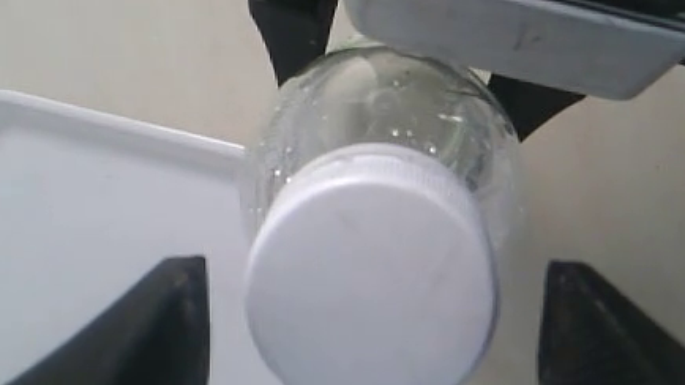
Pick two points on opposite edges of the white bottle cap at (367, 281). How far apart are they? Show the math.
Actual size ≈ 3.8 cm
Edges: (248, 281), (494, 281)
Apparent size = 494 - 248 = 246 px
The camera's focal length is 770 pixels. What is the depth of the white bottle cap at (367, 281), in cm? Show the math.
Distance = focal length * actual size / apparent size = 770 * 3.8 / 246 = 11.9 cm
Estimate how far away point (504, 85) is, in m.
0.223
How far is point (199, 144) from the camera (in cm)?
37.4
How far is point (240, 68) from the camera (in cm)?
37.2
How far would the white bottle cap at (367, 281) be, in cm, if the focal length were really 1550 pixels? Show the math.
Distance = focal length * actual size / apparent size = 1550 * 3.8 / 246 = 23.9 cm
